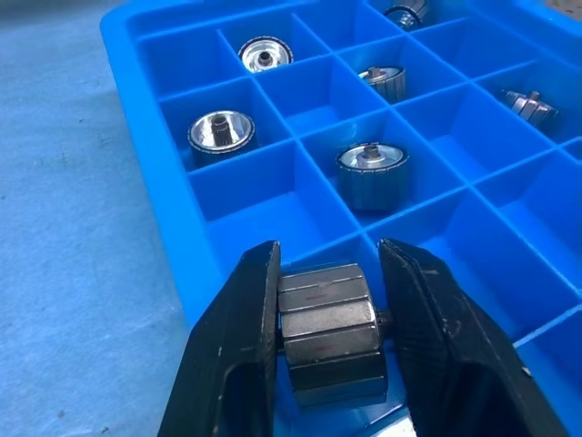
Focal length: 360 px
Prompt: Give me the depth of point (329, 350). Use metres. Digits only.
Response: 0.077

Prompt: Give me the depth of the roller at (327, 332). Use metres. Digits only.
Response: 0.078

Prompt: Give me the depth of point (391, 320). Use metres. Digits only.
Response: 0.085

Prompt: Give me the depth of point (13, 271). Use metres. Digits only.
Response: 0.169

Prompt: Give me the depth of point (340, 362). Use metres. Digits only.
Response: 0.076

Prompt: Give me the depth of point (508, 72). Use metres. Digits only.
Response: 0.189

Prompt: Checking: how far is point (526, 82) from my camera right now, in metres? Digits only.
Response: 0.195

